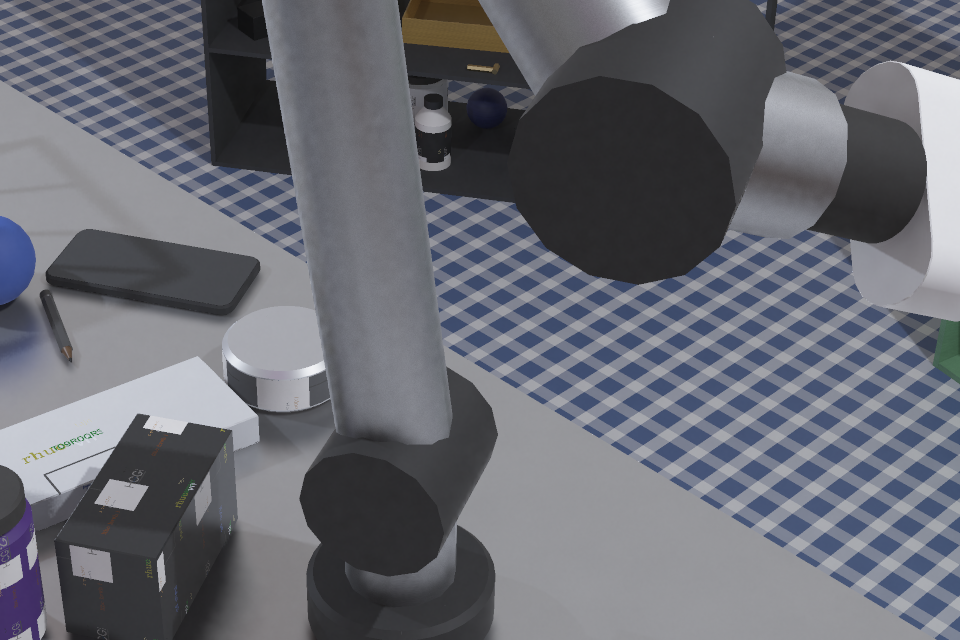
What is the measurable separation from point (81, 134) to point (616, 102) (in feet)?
3.364

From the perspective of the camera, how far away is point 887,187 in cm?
77.5

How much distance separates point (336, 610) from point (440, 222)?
190.4cm

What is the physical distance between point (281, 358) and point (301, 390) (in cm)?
2.6

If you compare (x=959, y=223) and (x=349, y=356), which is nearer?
(x=959, y=223)

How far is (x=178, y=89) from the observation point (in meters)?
3.332

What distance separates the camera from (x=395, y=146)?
3.211 ft

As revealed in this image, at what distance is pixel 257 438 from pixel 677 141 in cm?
66.8

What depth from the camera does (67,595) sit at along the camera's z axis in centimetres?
113.8

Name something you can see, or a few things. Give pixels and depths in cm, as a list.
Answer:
- box (147, 530): 112.3 cm
- can (276, 359): 132.4 cm

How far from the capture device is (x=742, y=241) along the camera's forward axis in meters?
2.979

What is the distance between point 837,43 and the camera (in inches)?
138.88

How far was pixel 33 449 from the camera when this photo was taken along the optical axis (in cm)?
125.9

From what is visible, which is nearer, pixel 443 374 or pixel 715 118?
pixel 715 118

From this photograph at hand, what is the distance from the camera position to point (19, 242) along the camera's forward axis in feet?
4.599

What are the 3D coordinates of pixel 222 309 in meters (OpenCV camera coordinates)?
(-0.186, -0.008, 1.422)

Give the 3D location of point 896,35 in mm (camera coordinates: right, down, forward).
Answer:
(754, -515, 3559)

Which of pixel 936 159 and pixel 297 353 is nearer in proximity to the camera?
pixel 936 159
